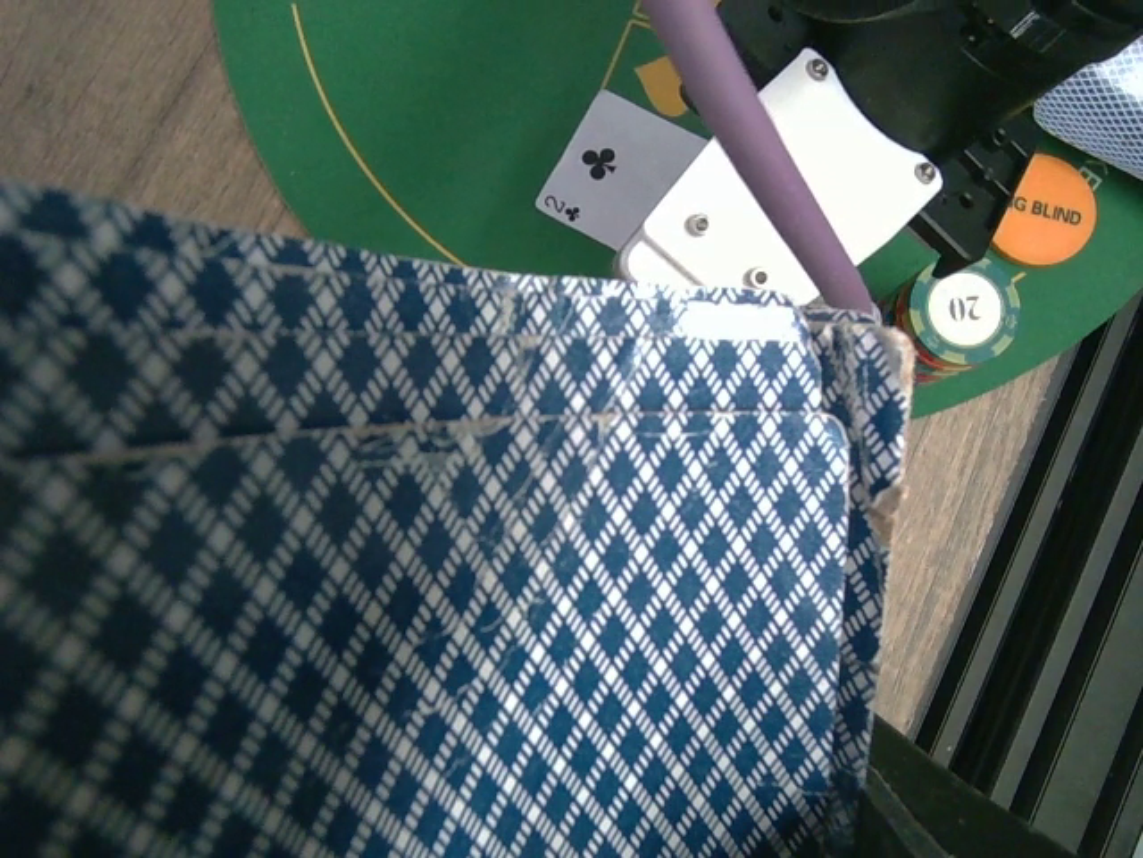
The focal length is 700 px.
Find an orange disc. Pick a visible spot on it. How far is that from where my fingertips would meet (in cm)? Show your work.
Where the fingertips would meet: at (583, 690), depth ~ 9.5 cm
Orange disc: at (1049, 218), depth ~ 29.0 cm
Ahead = object depth - fingertip depth = 29.0 - 9.5 = 19.5 cm
Right of the fingertips ~ 19.7 cm
Down from the fingertips ~ -12.5 cm
Total distance = sqrt(ahead**2 + right**2 + down**2) = sqrt(19.5**2 + 19.7**2 + (-12.5)**2) = 30.4 cm
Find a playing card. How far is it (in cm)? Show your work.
Location: (625, 156)
Edges: (584, 234), (652, 114)
Size in pixels = sqrt((652 - 584)**2 + (234 - 114)**2) = 138 px
Physical size ~ 6.1 cm
Distance from the camera = focal length * physical size / size in pixels = 700 * 6.1 / 138 = 30.9 cm
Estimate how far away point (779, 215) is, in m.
0.11
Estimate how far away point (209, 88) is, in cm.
31.2
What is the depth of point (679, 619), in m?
0.05
